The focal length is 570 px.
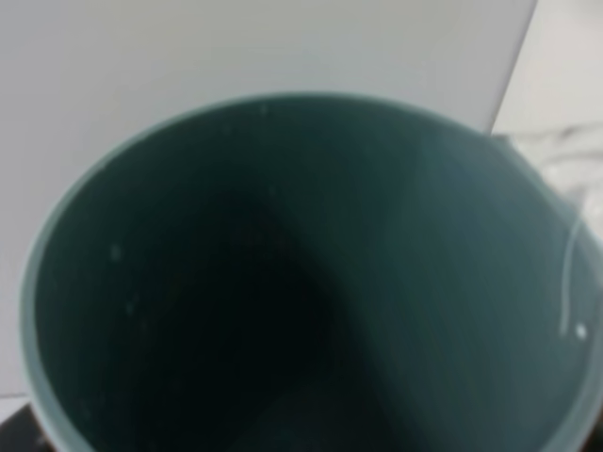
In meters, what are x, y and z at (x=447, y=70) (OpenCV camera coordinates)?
(0.096, -0.109, 0.394)

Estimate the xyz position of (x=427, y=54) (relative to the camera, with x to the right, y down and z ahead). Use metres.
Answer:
(0.081, -0.118, 0.386)

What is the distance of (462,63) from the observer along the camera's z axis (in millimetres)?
393

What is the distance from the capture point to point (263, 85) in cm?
37.6

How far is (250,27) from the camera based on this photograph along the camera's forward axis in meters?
0.36

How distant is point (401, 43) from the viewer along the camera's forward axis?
1.244 feet

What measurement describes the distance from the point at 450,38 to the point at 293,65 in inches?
4.22

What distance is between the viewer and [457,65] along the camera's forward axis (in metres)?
0.39

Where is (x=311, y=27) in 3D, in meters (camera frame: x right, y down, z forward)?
(0.003, -0.127, 0.361)

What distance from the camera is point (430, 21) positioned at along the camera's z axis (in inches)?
14.77

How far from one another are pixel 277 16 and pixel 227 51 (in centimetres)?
3.8

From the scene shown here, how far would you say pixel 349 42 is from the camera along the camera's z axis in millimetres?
371

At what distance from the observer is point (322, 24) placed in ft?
1.19

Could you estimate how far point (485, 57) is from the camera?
0.39 m
